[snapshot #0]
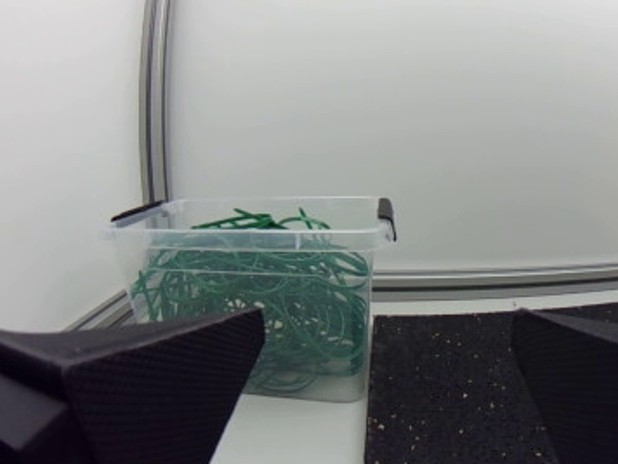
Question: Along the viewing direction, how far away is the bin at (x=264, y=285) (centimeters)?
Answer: 32.9 centimeters.

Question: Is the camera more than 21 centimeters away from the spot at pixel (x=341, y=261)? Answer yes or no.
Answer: Yes.

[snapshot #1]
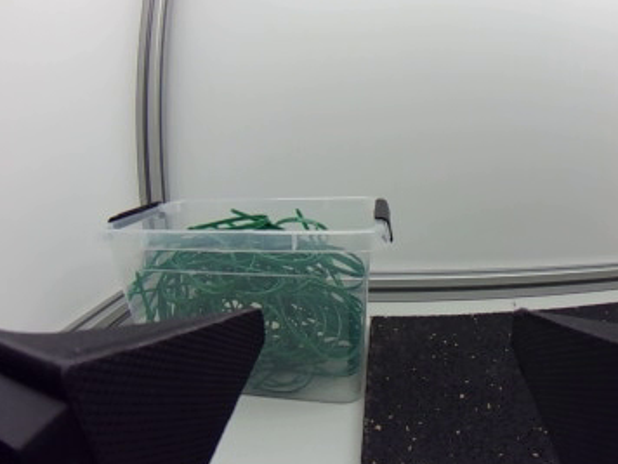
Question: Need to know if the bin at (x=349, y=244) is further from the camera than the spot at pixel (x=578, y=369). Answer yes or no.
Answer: Yes.

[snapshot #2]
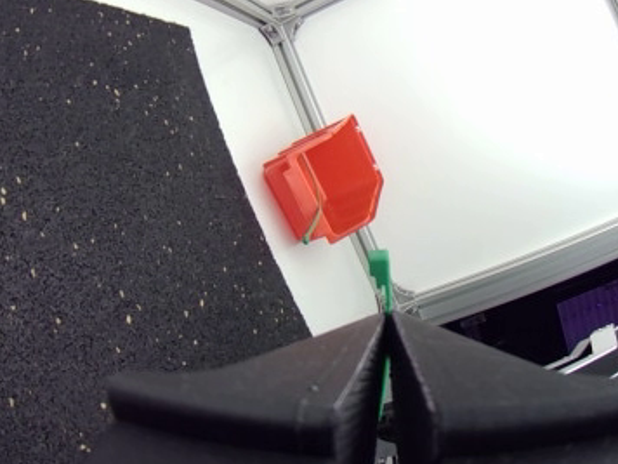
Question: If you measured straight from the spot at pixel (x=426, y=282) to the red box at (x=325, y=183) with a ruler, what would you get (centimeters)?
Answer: 33.1 centimeters.

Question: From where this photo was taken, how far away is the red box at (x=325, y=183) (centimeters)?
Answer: 74.7 centimeters.

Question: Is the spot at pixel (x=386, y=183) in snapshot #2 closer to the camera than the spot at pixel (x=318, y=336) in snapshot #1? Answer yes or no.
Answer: No.

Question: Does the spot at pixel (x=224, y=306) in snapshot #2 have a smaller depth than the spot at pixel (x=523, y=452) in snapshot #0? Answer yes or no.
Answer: No.

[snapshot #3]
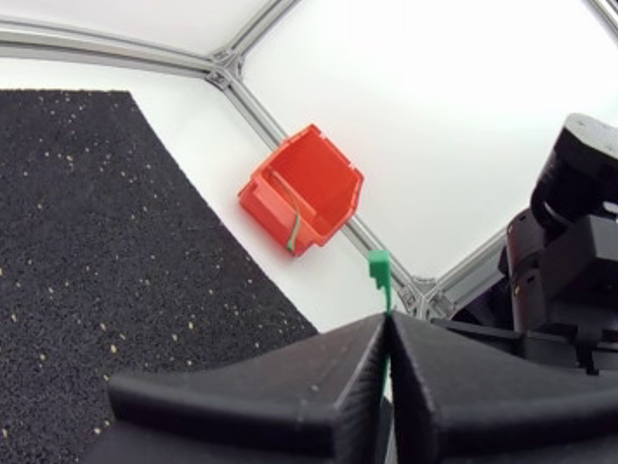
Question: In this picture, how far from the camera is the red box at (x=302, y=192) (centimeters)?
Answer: 75.1 centimeters.

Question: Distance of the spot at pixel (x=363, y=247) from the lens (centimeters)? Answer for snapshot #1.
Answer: 29.7 centimeters.

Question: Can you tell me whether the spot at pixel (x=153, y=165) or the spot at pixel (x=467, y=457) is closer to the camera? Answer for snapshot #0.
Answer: The spot at pixel (x=467, y=457).

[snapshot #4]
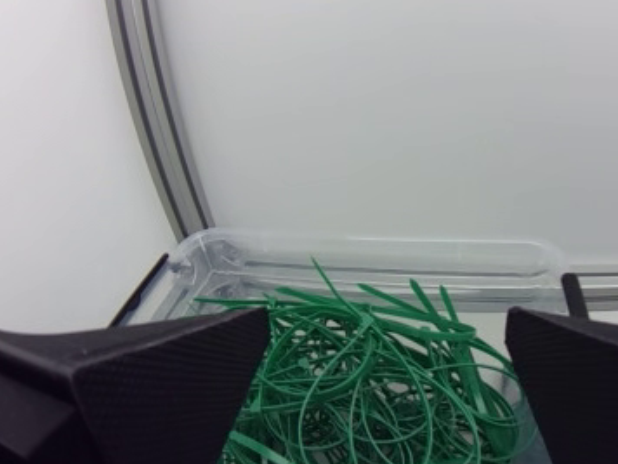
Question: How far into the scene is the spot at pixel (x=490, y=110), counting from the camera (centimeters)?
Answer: 32.3 centimeters.

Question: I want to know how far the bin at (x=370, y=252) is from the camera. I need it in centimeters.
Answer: 26.3 centimeters.

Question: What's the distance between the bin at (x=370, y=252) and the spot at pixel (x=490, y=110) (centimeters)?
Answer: 18.7 centimeters.

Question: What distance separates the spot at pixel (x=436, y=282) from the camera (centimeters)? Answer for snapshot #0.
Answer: 58.5 centimeters.

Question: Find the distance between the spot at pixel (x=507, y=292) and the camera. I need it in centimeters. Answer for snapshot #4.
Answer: 24.2 centimeters.

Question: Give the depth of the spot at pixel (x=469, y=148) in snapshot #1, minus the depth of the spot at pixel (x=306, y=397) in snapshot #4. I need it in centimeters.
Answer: 35.5 centimeters.

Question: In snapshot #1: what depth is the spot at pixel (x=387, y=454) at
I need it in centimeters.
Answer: 26.8 centimeters.

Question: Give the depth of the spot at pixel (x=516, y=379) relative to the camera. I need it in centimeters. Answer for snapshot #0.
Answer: 33.3 centimeters.

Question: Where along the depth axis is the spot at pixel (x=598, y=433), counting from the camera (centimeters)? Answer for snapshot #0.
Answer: 5.3 centimeters.

